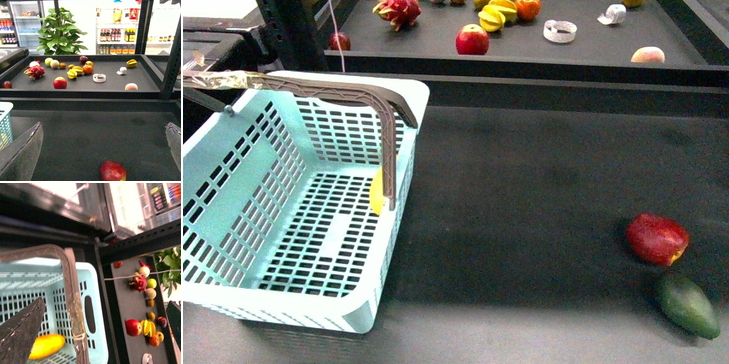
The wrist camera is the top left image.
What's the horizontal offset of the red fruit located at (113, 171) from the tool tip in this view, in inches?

2.7 inches to the right, approximately.

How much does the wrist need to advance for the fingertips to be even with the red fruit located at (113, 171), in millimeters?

I'd say 206 millimeters.

